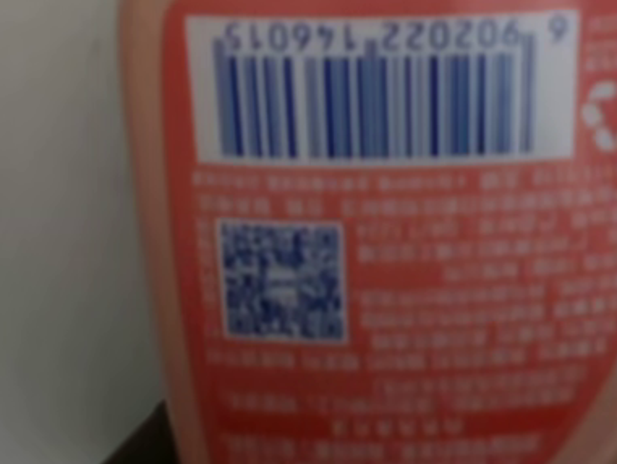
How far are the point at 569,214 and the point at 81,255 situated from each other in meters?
0.06

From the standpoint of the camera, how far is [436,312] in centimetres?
8.2

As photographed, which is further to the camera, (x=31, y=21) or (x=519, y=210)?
(x=31, y=21)

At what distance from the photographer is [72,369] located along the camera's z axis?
119mm

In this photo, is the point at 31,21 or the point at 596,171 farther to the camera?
the point at 31,21

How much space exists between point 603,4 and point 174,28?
34 millimetres

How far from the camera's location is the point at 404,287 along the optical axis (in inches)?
3.20

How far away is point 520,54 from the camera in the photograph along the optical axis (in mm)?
75

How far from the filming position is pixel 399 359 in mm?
83

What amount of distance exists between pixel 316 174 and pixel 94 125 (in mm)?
38

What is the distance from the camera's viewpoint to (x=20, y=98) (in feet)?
0.35

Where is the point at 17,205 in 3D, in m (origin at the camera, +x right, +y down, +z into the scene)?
(-0.032, -0.003, 0.113)

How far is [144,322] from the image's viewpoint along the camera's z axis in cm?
11.6

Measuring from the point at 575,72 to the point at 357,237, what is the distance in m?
0.02

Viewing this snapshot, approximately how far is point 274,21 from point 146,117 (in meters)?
0.01

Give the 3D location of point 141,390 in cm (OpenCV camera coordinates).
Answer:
(-2.0, 1.9, 11.9)

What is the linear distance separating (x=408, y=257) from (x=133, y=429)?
0.180 feet

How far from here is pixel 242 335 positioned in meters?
0.08

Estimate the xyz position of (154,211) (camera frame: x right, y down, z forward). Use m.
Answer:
(-0.013, -0.002, 0.084)

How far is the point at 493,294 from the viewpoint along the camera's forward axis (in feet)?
0.27
